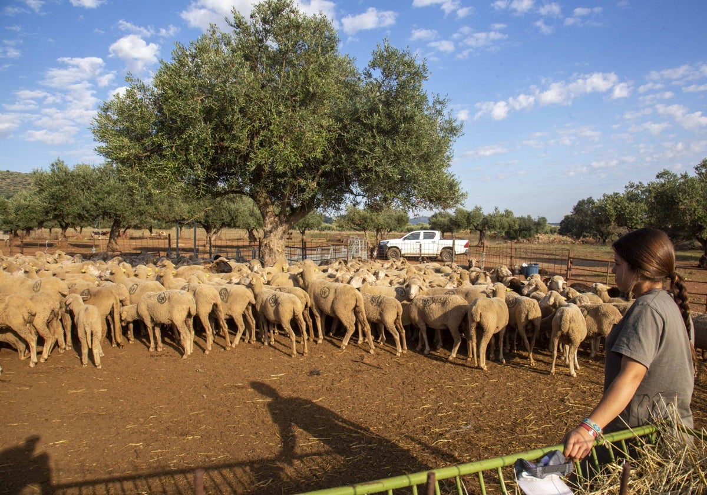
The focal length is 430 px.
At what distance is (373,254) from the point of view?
28812 mm

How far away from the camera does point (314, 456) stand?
189 inches

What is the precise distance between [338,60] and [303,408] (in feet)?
45.8

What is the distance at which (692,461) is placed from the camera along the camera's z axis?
2178 mm

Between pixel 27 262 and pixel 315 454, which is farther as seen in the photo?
pixel 27 262

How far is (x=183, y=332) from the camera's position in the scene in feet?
28.0

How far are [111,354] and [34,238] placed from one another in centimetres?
4788

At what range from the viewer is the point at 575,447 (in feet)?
6.88

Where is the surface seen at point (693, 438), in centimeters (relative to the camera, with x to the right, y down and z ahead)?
(183, 103, 230)

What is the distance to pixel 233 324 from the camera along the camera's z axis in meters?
11.2

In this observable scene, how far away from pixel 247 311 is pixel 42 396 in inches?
160

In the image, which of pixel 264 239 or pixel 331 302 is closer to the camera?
pixel 331 302

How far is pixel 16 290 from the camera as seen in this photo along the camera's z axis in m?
9.47

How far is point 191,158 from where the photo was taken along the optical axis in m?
13.3

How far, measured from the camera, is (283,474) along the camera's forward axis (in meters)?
4.41

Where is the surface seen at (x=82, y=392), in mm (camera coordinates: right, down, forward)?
(-4224, 2257, 6645)

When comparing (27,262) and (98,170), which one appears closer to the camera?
(27,262)

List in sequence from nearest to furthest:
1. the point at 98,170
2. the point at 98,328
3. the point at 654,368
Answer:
the point at 654,368 → the point at 98,328 → the point at 98,170

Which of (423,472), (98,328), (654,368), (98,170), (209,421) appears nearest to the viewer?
(423,472)

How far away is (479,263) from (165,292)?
2075 centimetres

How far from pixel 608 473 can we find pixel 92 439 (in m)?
5.45

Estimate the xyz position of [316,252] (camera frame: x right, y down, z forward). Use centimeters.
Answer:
(-228, 31, 2600)

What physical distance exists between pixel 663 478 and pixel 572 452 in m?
0.54
